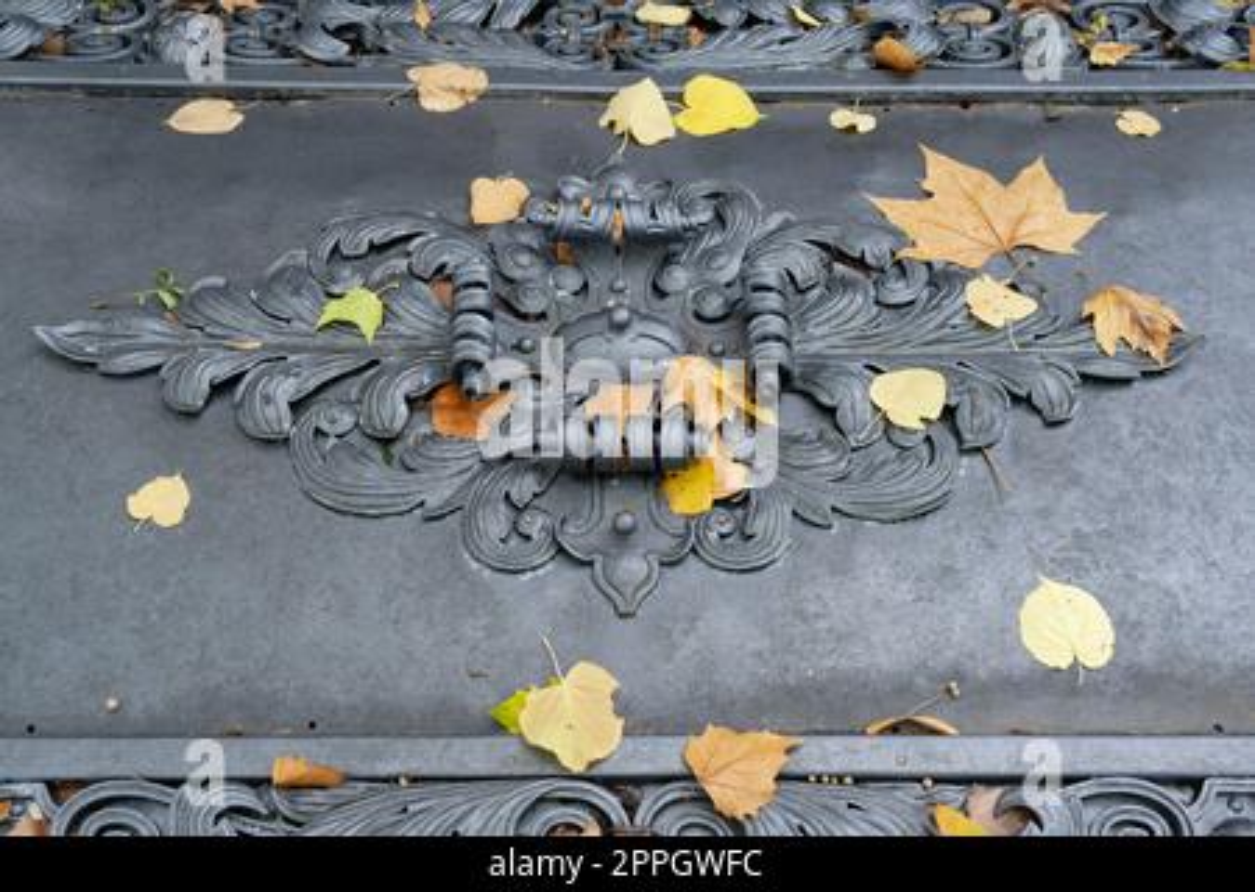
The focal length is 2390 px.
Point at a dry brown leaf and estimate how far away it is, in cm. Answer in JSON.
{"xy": [985, 213], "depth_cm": 168.9}
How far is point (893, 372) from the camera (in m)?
1.597
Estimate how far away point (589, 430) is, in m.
1.549
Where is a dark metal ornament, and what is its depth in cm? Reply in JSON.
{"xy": [606, 316], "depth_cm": 163.0}
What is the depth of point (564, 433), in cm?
154.7
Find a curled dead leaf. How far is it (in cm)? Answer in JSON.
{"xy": [737, 767], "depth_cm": 144.0}
